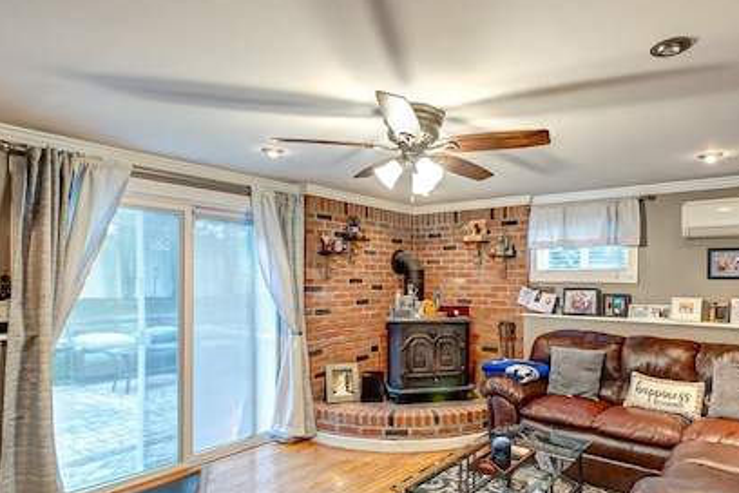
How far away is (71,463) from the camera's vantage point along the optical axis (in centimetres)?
315

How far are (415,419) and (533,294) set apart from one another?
66.7 inches

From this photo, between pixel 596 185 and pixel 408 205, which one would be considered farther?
pixel 408 205

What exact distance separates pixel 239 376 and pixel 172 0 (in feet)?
10.3

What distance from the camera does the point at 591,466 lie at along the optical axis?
288 centimetres

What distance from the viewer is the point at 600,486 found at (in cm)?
286

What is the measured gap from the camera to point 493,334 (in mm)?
4597

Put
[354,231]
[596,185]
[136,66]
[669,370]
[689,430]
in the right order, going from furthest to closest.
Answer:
[354,231] → [596,185] → [669,370] → [689,430] → [136,66]

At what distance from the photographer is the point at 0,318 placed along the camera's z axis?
9.33 feet

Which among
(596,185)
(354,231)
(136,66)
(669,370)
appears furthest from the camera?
(354,231)

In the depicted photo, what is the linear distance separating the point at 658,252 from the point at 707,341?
0.85m

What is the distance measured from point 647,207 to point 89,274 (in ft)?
14.3

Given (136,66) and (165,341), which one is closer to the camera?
(136,66)

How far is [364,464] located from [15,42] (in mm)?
3172

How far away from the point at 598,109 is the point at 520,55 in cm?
72

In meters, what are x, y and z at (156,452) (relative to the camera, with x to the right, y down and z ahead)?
(-1.56, 1.56, 3.53)

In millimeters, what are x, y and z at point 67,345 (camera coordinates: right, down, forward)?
(-1908, 662, 3188)

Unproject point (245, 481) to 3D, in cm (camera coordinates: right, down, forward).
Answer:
(-88, 172, 331)

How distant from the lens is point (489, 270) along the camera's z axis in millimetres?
4716

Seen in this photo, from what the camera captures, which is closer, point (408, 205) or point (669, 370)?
point (669, 370)

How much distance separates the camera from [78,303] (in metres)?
3.24

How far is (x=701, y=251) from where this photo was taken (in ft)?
11.4

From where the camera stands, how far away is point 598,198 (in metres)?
4.01
